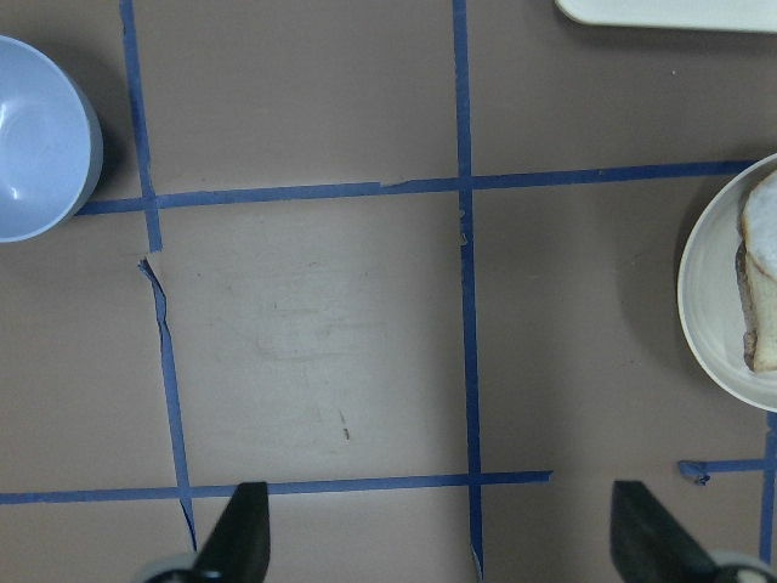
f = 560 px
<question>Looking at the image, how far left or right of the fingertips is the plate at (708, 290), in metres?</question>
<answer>0.226 to the right</answer>
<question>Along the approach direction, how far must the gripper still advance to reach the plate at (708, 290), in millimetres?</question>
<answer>275</answer>
